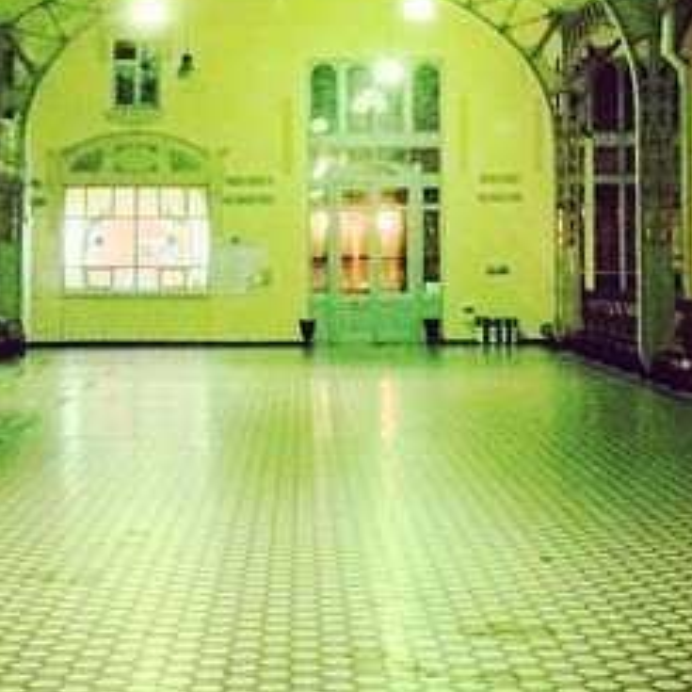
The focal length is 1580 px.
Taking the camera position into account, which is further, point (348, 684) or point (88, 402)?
point (88, 402)

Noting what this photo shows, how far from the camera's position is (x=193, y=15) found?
90.6 ft

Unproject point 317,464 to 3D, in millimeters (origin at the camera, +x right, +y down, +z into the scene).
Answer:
(-220, 901, 12329)

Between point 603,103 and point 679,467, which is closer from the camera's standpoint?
point 679,467

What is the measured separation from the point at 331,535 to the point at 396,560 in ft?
2.65

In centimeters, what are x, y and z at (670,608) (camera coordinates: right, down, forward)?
(149, 119, 747)

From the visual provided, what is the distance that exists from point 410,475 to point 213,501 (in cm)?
181

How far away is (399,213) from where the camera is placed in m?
28.3

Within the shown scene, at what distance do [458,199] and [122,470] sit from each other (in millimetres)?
16804

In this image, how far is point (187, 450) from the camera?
13.3 metres

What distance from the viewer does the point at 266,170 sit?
1099 inches

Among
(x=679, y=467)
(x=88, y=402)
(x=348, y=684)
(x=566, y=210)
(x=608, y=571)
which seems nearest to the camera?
(x=348, y=684)

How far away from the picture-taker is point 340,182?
92.5 ft

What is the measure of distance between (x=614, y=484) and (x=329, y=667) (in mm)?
5369

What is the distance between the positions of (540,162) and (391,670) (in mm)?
22223

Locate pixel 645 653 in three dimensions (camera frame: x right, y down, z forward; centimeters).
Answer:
(122, 124, 665)

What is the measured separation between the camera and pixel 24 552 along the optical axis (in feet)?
28.9

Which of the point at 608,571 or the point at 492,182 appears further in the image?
the point at 492,182

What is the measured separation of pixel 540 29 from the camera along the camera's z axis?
27196mm

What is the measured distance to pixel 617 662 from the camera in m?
6.52

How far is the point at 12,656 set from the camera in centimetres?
654

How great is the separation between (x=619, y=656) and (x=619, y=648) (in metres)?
0.14

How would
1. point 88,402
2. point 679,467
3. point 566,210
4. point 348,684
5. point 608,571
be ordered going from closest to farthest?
point 348,684 < point 608,571 < point 679,467 < point 88,402 < point 566,210
